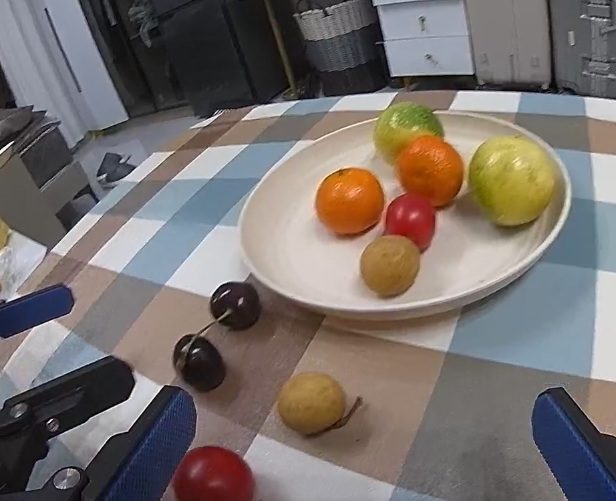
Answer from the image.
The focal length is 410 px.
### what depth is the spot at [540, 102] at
Its depth is about 0.363 m.

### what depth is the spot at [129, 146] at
Its depth is about 2.723 m.

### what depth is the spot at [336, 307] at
Its depth is about 0.195 m.

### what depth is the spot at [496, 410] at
Its depth is about 0.158 m.

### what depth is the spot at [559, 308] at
Its depth is about 0.184 m.

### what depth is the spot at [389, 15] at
Its depth is about 1.602 m.

